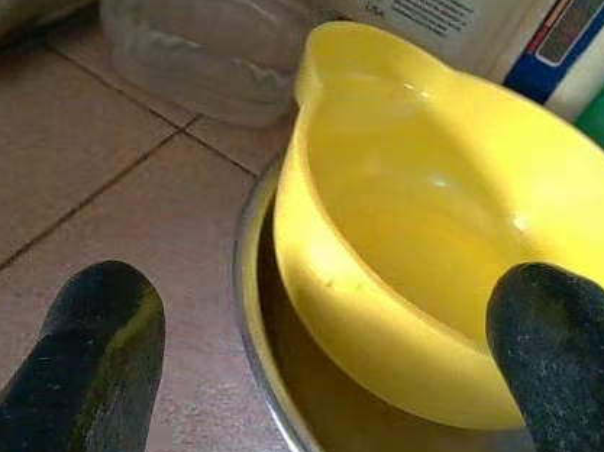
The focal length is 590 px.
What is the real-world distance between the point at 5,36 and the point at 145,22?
0.047 m

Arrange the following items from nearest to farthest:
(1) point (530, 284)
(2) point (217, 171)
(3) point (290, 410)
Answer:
(1) point (530, 284), (3) point (290, 410), (2) point (217, 171)

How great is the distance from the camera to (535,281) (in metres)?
0.094

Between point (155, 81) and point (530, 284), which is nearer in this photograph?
point (530, 284)

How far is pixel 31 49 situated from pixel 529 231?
0.626 feet

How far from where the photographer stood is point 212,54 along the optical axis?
22.4 cm

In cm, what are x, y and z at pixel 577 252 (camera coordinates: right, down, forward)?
(9.0, 0.9, 19.2)

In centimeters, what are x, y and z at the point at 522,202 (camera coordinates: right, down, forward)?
(7.6, -0.8, 20.4)

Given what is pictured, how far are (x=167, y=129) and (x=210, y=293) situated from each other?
0.071 metres

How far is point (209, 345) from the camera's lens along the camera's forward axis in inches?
6.39

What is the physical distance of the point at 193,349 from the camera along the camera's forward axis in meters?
0.160

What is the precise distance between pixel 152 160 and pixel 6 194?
4.9cm

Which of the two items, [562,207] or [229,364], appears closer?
[229,364]

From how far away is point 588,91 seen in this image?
0.750 feet

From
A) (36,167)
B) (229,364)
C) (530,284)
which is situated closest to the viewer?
(530,284)

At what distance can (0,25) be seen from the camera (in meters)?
0.189

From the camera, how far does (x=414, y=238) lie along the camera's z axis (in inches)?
7.90

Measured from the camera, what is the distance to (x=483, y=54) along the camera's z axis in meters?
0.236

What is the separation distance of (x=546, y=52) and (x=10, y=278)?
7.94 inches

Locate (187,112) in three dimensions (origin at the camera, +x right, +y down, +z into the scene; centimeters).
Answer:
(-4.4, -4.3, 22.4)

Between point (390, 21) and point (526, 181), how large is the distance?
92 millimetres

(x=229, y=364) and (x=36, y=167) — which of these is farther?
(x=36, y=167)

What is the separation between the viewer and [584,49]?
0.219m
